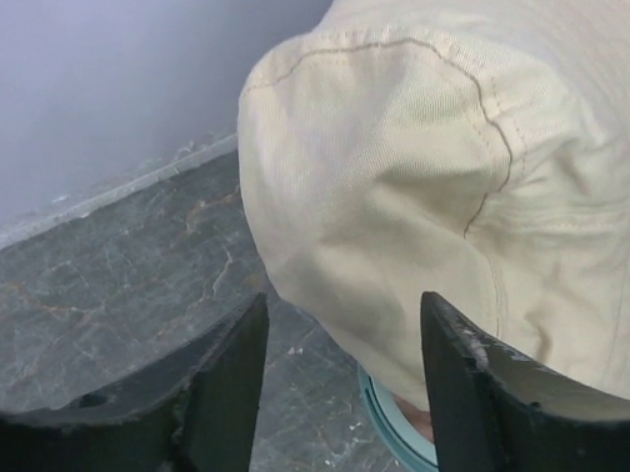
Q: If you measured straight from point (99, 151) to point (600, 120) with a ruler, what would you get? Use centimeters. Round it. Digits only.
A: 39
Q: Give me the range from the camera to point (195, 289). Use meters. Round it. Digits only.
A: 0.44
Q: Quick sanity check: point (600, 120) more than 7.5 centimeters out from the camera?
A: Yes
